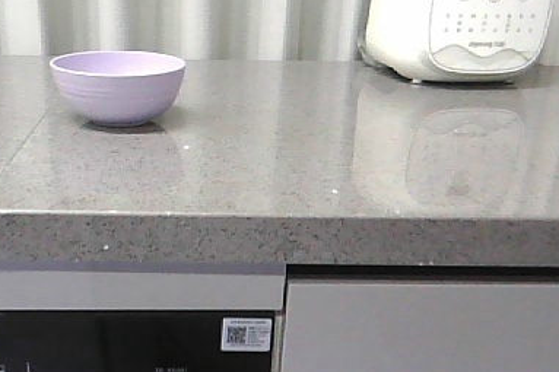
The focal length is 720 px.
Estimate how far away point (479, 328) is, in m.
0.569
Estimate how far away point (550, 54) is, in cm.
109.3
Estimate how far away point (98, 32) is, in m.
1.090
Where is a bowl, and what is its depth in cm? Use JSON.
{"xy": [120, 88], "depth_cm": 66.7}
